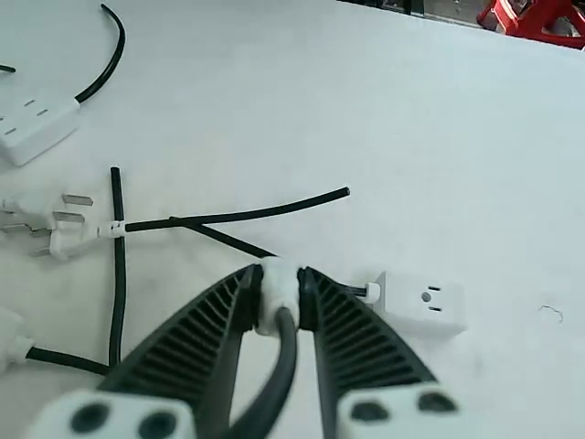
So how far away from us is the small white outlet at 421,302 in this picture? 8.8 inches
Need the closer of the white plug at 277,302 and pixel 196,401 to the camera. pixel 196,401
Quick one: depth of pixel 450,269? 10.2 inches
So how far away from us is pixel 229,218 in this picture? 10.0 inches
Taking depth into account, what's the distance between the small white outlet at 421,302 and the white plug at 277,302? 5.1 inches
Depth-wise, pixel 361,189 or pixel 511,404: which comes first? pixel 511,404
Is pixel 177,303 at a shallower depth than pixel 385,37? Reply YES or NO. YES
